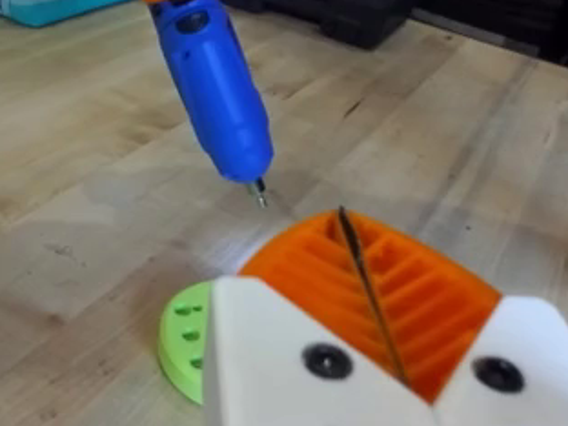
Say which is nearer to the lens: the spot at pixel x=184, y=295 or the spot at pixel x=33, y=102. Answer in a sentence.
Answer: The spot at pixel x=184, y=295 is the nearer one.
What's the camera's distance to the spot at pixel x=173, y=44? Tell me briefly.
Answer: 0.332 metres, roughly.
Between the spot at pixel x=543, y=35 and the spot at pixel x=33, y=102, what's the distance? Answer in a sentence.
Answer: My estimate is 1.277 metres.
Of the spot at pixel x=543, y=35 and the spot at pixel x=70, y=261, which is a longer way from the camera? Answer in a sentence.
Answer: That's the spot at pixel x=543, y=35.
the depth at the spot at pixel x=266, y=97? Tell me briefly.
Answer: Around 0.643 metres.
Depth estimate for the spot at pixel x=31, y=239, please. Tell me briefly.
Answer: 0.412 metres from the camera.
